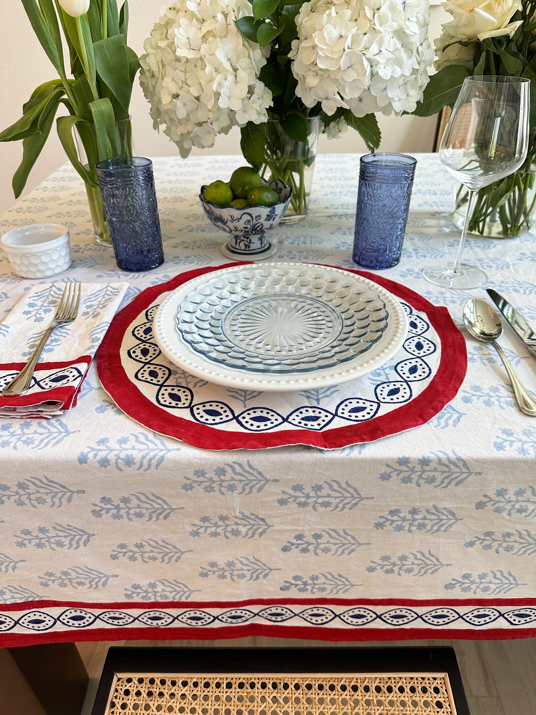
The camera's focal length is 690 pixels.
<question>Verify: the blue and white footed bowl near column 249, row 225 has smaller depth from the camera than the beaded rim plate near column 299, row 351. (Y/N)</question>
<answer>N.</answer>
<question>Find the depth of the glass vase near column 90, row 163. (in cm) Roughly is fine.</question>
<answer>~97 centimetres.</answer>
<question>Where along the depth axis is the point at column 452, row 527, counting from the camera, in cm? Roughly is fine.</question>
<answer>~67 centimetres.</answer>
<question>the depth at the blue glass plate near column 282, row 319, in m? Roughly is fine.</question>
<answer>~0.78 metres.</answer>
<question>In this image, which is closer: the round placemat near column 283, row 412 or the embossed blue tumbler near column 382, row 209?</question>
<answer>The round placemat.</answer>
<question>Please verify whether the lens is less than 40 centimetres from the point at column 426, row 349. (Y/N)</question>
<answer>N.</answer>
